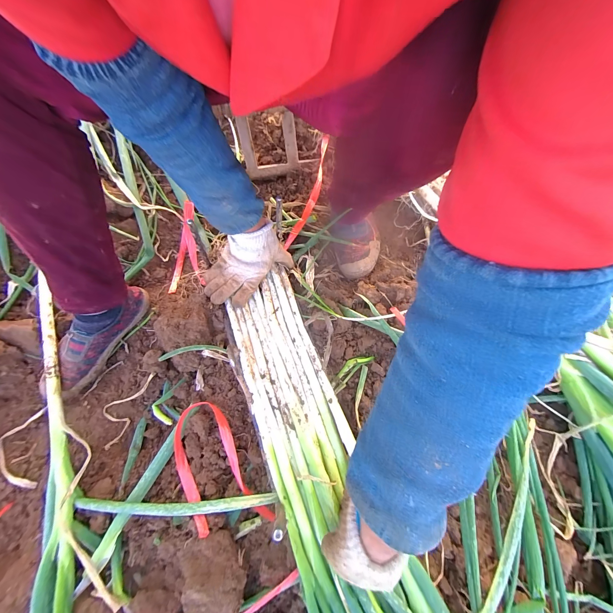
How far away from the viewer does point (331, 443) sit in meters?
0.396

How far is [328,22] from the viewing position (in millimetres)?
129

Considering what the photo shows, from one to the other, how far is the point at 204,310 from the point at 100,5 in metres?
0.371

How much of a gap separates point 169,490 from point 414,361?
0.440 m

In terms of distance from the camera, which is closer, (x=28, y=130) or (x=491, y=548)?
(x=28, y=130)

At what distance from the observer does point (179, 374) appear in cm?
48.2

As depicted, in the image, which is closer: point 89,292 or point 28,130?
point 28,130

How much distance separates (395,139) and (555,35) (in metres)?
0.130

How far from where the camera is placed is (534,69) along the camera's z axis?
9.4 centimetres

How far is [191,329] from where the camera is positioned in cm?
44.0

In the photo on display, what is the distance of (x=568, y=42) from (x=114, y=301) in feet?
1.752

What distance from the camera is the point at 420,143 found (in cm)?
20.0

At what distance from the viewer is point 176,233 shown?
597 millimetres

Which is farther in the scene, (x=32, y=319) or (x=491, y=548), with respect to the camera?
(x=32, y=319)

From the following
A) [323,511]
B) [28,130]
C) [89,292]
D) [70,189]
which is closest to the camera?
[28,130]

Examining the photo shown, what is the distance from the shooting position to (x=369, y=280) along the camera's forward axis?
1.669 feet

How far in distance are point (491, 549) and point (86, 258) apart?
2.235 feet

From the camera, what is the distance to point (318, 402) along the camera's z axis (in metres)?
0.419

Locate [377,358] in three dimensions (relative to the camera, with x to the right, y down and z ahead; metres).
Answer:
(0.126, 0.093, 0.465)

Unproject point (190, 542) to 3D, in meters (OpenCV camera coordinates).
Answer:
(-0.159, 0.323, 0.358)

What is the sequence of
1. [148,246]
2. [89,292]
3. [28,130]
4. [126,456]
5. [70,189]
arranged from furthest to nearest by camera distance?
[148,246], [126,456], [89,292], [70,189], [28,130]

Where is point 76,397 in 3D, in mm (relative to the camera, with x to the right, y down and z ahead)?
(-417, 164, 473)

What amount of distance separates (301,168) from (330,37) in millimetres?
537
